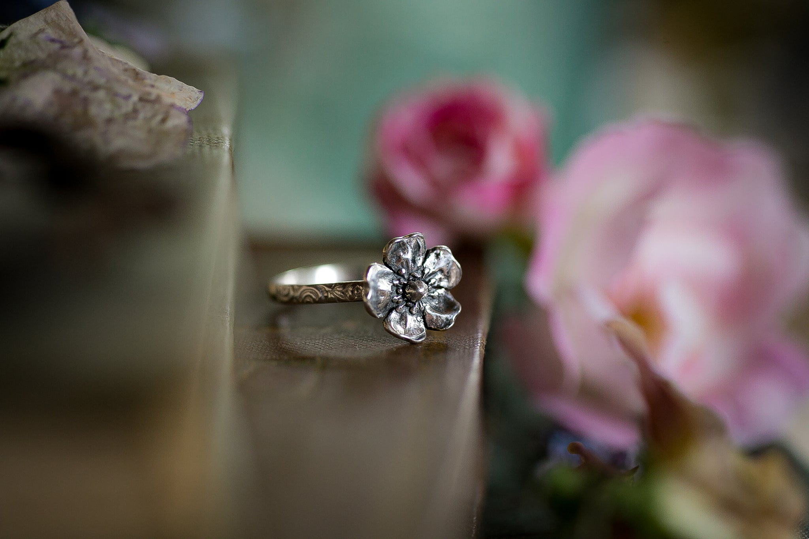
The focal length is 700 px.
Can you see whether the blurred pink flower at [458, 160] or the silver flower petal at [379, 289] is farther from the camera? Answer in a sentence. -> Of the blurred pink flower at [458, 160] and the silver flower petal at [379, 289], the more distant from the viewpoint is the blurred pink flower.
is the silver ring at [385, 287] further away than 10 cm from cam
Reply YES or NO. -> NO
The spot at [66, 26] is less than 9 cm from camera, true? Reply YES or NO. -> YES
